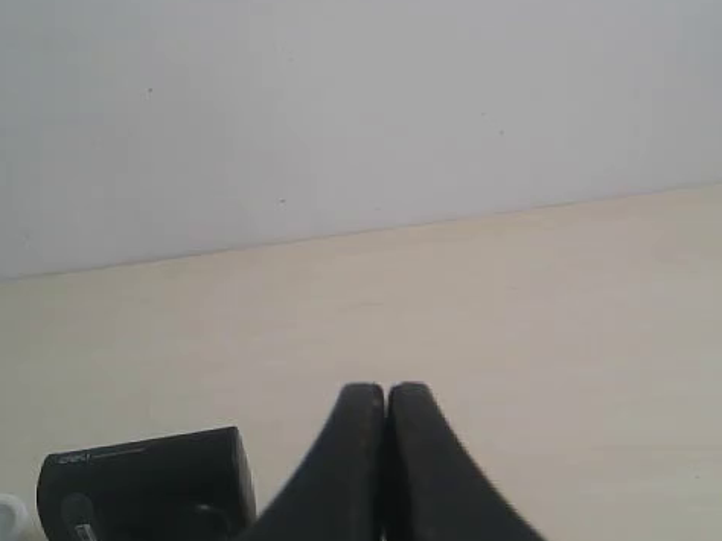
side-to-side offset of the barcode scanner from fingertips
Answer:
left by 4.3 inches
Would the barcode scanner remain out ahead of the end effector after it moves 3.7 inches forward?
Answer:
yep
